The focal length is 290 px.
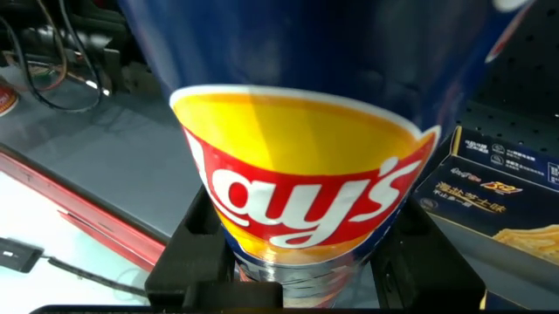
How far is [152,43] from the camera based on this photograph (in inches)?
1.66

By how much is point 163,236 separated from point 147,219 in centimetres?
2.9

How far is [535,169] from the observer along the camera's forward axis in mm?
225

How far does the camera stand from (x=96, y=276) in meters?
1.191

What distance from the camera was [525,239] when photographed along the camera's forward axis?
271 mm

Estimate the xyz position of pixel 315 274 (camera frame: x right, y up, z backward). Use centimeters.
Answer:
(1.1, -3.2, -7.7)

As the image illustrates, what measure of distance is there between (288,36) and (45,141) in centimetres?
47.8

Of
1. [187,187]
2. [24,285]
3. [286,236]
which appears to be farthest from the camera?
[24,285]

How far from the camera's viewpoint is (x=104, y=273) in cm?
120.2

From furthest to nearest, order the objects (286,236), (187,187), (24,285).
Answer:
(24,285) > (187,187) > (286,236)

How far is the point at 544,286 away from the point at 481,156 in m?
0.160

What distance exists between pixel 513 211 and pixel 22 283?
1.672 m

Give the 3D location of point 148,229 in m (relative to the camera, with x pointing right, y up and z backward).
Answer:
(-0.146, -0.084, -0.322)

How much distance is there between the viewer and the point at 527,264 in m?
0.282

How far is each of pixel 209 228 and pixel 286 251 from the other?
0.092 feet

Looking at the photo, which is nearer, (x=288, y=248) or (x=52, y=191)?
(x=288, y=248)

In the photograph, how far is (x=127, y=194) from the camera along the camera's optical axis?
0.340m

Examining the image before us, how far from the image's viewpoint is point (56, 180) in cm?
35.8

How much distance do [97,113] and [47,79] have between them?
113 millimetres

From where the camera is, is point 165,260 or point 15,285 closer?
point 165,260

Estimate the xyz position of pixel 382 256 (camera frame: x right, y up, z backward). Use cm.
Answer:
(3.2, -3.1, -8.6)

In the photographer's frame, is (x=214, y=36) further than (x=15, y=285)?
No

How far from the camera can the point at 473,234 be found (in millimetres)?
296
